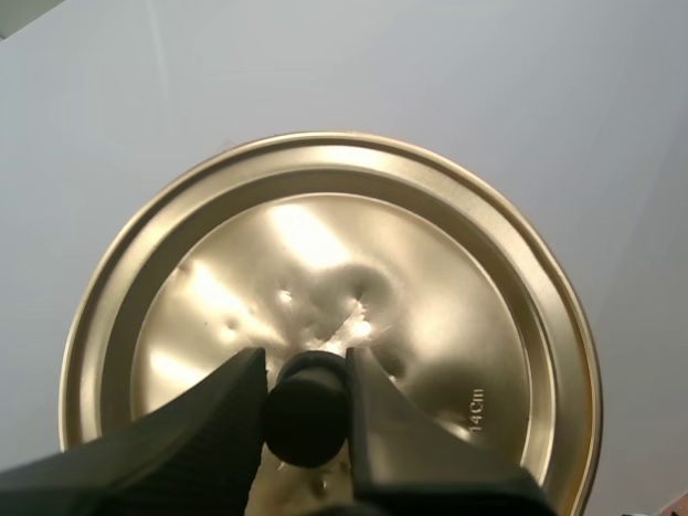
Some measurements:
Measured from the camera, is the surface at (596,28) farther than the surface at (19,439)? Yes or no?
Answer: no
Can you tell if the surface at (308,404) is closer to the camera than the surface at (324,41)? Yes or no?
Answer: yes
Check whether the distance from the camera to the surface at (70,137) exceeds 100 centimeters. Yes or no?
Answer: no
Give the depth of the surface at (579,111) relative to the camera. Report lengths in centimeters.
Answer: 40 centimeters
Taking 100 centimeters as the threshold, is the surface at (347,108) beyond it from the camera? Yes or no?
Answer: no
